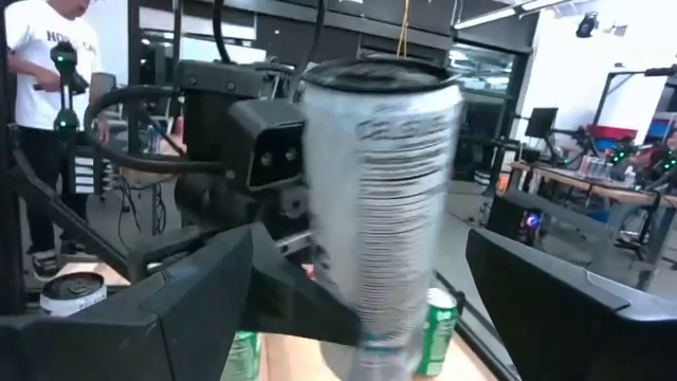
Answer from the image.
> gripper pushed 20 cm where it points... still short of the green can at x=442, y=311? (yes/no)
yes
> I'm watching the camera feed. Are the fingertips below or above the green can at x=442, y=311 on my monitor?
above
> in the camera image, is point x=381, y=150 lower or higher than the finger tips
higher
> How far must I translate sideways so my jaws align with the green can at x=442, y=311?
142 mm right
